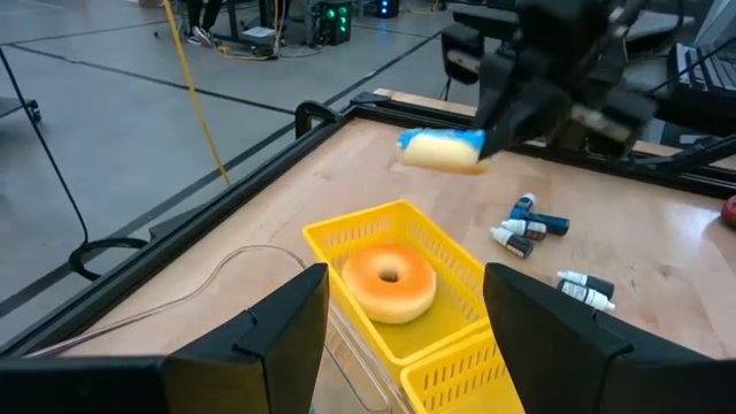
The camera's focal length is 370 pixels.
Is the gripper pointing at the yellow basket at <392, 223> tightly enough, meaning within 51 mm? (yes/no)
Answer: no
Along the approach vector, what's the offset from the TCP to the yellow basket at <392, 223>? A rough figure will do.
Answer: about 240 mm
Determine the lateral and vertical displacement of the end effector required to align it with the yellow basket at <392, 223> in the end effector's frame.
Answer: right by 10 mm, then down by 79 mm
